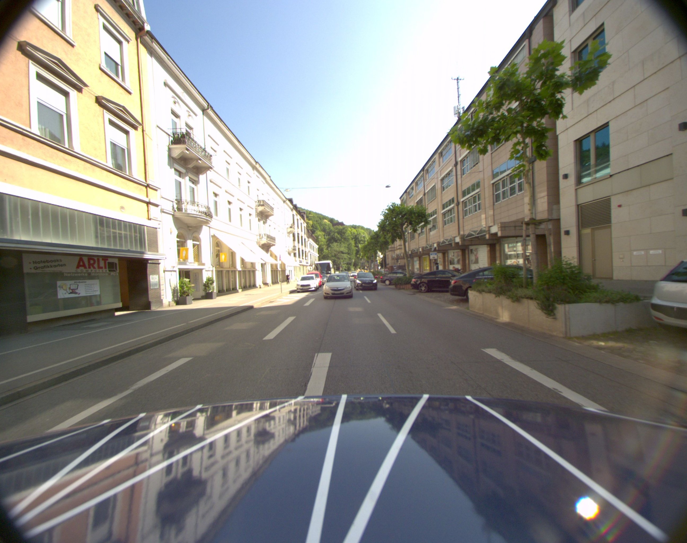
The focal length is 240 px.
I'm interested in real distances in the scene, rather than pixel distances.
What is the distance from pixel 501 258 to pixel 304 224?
1945 inches

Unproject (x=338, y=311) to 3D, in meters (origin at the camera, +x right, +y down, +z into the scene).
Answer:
(-0.26, 1.54, 10.09)

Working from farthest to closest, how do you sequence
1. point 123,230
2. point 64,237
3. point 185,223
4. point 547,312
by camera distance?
point 185,223 > point 123,230 > point 64,237 > point 547,312

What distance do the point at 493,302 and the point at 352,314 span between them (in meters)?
4.74

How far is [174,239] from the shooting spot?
14.4 m

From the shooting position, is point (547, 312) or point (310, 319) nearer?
point (547, 312)

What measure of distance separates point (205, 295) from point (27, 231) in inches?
398

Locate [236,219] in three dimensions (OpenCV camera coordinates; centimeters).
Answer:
(-1031, -518, 2304)

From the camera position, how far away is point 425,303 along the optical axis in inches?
476

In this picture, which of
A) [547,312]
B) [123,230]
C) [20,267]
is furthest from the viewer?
[123,230]

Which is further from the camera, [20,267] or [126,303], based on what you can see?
[126,303]

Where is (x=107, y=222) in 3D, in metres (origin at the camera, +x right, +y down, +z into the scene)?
(-10.00, -2.16, 10.17)

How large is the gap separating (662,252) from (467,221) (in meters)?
15.9

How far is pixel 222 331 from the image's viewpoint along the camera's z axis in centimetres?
787

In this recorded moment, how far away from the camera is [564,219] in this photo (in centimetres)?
1448

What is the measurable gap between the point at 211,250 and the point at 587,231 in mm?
24101

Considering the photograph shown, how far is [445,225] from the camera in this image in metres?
31.4

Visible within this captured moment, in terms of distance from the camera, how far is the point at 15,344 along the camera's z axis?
6.83m

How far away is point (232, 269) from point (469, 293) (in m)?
19.3

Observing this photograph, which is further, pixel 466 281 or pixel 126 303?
pixel 126 303

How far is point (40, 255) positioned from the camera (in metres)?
7.22

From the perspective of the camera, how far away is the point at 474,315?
8402 mm

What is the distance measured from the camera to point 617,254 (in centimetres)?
1179
